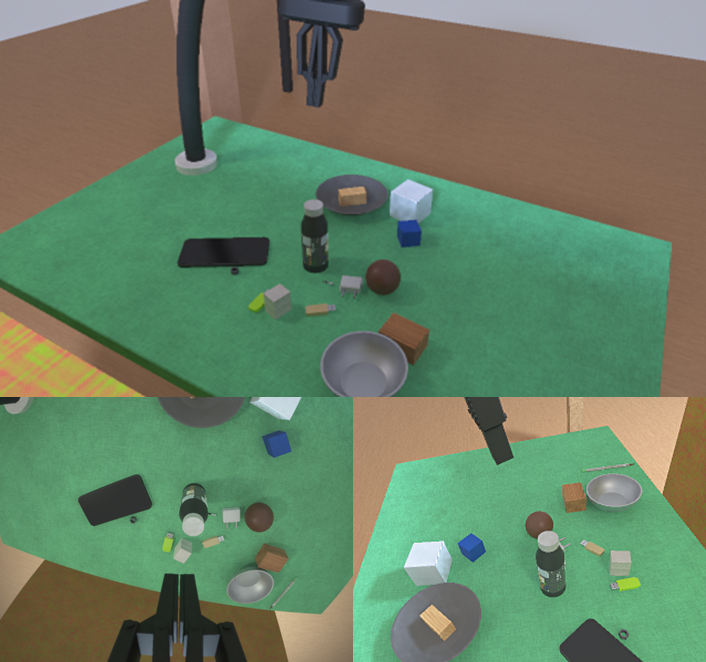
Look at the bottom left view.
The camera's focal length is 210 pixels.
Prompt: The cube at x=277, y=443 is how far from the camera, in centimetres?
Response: The cube at x=277, y=443 sits about 29.8cm away.

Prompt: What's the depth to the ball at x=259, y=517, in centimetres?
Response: Roughly 35.1cm from the viewpoint.

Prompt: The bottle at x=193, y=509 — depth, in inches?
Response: Its depth is about 11.8in.

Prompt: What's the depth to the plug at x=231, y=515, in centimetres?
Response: Its depth is about 39.7cm.

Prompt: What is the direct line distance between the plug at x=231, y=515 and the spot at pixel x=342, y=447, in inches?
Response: ~10.9in

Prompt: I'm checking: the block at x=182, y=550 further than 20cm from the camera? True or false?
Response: true

